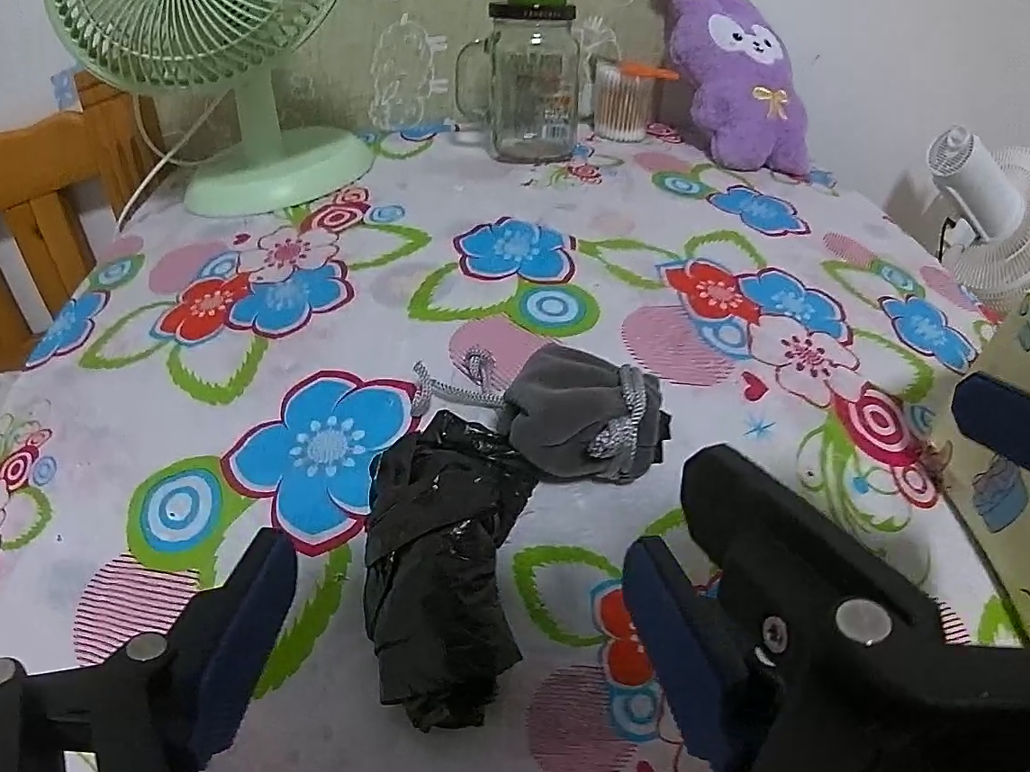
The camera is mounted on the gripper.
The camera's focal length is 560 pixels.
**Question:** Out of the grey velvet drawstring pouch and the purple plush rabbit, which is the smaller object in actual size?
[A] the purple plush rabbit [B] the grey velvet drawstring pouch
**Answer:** B

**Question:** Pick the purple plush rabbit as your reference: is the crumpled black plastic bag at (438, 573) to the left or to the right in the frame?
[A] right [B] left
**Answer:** B

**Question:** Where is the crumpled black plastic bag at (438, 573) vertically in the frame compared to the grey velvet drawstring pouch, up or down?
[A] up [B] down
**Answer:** B

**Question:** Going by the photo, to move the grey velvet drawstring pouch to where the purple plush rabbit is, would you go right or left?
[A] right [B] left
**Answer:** A

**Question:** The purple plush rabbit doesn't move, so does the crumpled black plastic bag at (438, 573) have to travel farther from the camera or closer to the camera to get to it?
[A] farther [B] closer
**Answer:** A

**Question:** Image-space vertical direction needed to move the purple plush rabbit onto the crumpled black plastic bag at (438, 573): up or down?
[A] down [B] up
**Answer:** A

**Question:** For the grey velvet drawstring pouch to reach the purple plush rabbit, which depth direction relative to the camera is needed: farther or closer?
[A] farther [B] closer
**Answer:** A

